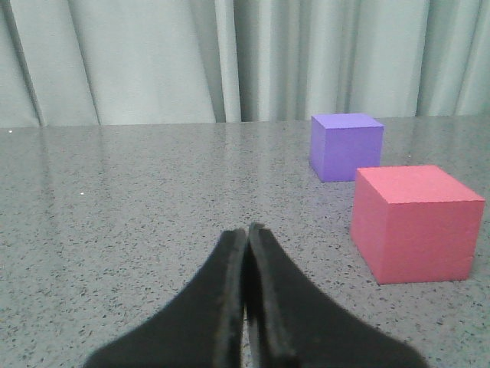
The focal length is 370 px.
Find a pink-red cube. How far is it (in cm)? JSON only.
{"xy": [417, 218], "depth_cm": 22.9}
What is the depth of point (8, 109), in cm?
62.3
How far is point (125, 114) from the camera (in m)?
0.641
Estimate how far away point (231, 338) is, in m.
0.067
